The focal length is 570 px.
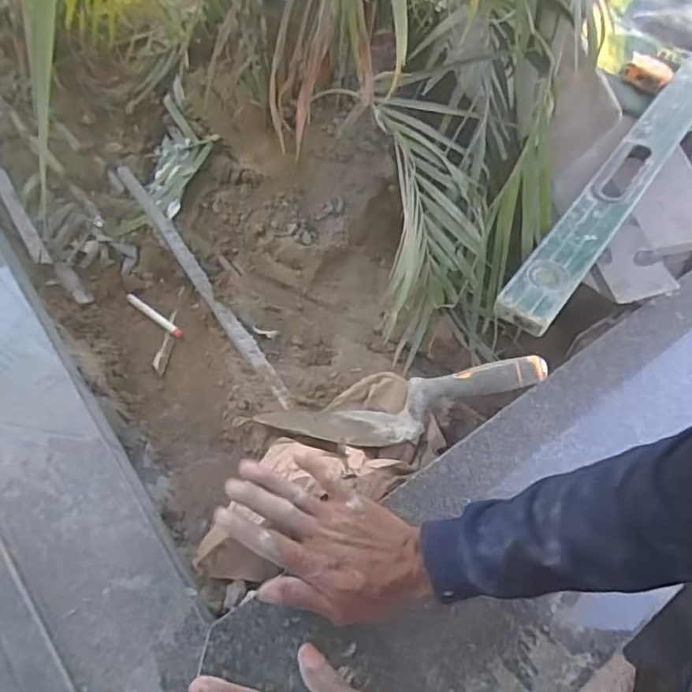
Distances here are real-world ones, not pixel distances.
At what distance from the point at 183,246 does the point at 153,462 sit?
311mm

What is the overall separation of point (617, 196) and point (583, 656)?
49.8 centimetres

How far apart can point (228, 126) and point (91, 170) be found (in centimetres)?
23.5

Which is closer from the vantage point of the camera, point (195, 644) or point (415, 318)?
point (195, 644)

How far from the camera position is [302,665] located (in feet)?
1.505

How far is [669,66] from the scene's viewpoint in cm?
81.1

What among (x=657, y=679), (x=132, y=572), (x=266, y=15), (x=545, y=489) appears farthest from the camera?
(x=266, y=15)

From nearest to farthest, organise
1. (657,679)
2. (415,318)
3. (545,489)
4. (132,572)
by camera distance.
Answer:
(545,489), (132,572), (657,679), (415,318)

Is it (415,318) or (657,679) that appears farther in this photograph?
(415,318)

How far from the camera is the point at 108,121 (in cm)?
90.9

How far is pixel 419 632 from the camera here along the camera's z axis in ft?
1.607

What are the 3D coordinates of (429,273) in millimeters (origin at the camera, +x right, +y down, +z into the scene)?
(102, -88, 697)

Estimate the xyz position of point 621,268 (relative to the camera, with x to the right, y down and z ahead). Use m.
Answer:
(0.318, -0.090, 0.660)

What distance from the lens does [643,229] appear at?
2.246ft

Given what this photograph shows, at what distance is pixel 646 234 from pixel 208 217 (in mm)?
571

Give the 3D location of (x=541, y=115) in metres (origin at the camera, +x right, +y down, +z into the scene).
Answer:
(0.209, -0.245, 0.609)

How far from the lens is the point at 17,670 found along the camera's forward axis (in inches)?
17.67

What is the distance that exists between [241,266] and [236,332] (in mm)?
99

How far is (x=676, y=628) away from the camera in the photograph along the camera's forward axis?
0.581 m

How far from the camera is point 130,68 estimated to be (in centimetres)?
94.4

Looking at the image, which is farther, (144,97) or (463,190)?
(144,97)

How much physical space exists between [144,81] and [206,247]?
14.59 inches

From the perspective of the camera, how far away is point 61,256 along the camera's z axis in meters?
0.797
